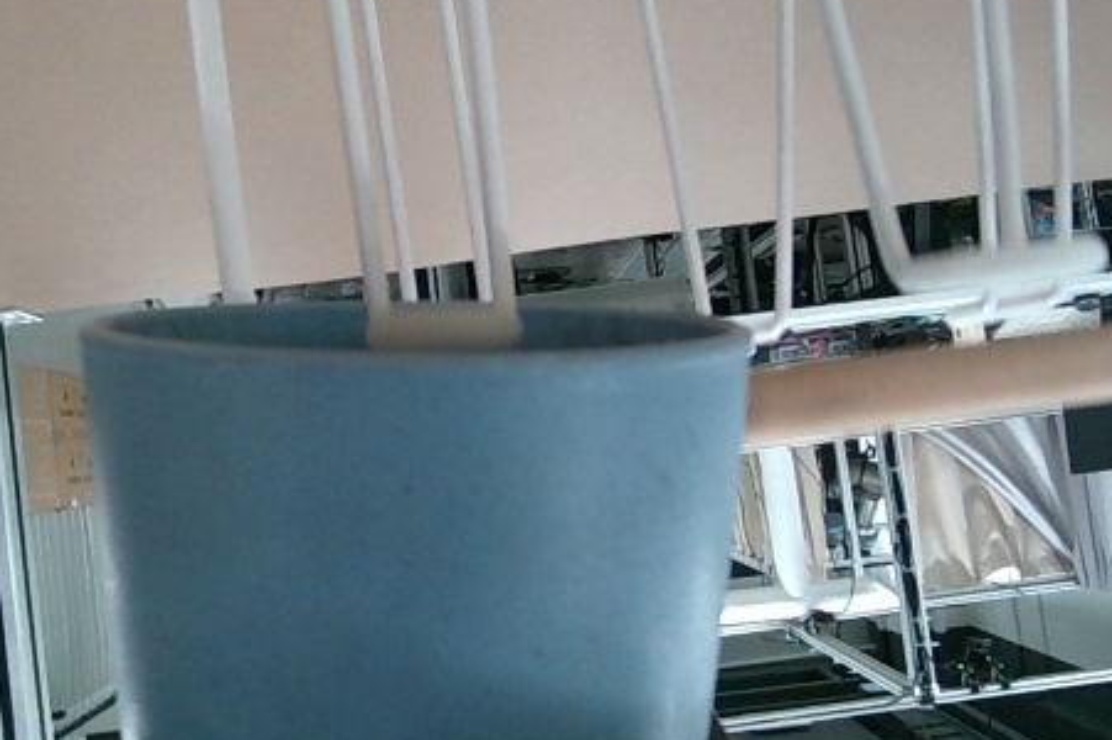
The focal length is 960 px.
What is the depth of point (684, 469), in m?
0.10
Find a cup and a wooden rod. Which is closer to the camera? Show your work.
Cup: pixel (417, 627), depth ~ 9.6 cm
Wooden rod: pixel (1007, 376), depth ~ 16.6 cm
Depths: 9.6 < 16.6
Closer to the camera: cup
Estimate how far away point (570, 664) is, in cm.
10.2
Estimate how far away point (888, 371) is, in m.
0.17
